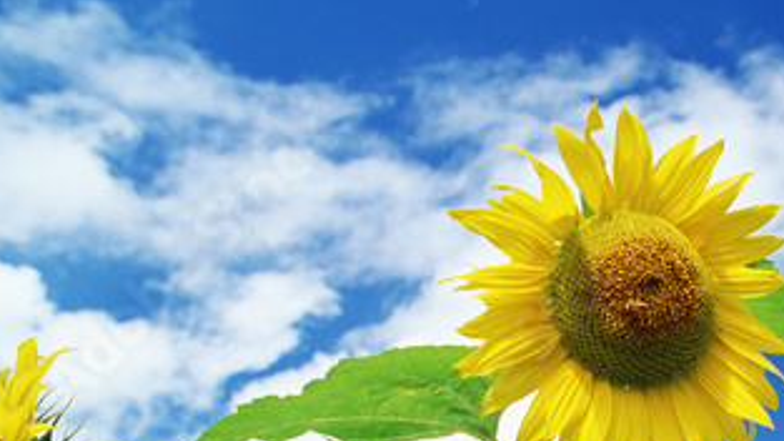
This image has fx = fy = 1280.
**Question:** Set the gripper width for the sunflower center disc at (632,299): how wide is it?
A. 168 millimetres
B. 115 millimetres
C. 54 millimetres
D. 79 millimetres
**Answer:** D

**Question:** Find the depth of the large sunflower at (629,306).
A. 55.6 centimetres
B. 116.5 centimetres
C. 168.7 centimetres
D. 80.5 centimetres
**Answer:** A

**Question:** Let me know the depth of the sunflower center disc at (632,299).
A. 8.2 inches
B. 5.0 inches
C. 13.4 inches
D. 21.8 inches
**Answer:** D

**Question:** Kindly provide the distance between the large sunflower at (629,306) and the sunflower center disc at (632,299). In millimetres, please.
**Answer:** 4 millimetres.

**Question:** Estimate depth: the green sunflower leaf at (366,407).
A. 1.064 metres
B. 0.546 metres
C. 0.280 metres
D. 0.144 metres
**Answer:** B

